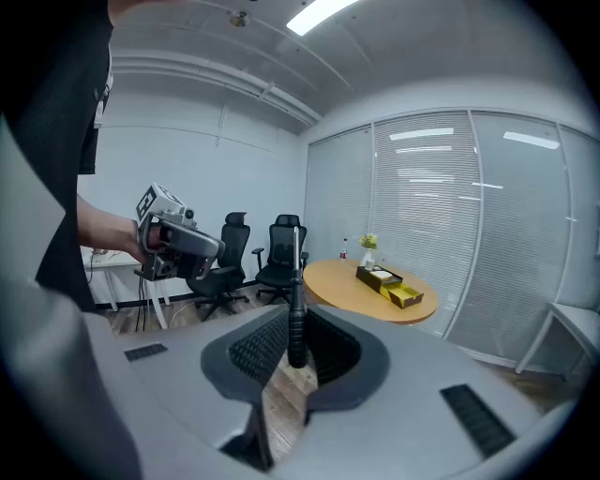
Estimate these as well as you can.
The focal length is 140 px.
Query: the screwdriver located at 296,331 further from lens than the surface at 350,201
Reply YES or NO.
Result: NO
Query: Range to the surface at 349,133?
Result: Approx. 1.64 meters
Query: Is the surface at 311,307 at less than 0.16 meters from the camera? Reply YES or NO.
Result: YES
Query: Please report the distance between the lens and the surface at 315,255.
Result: Approx. 2.19 meters
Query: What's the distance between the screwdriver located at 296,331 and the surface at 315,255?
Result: Approx. 2.12 meters
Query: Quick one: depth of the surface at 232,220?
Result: Approx. 1.58 meters
